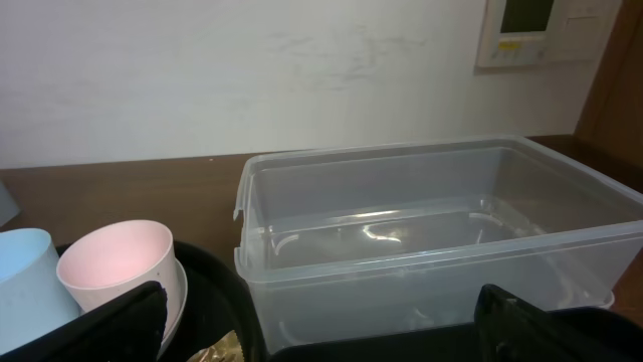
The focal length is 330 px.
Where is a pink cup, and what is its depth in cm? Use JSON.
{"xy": [122, 256], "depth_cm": 26.7}
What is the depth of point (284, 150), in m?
0.638
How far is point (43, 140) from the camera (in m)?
0.585
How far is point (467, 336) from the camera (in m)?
0.240
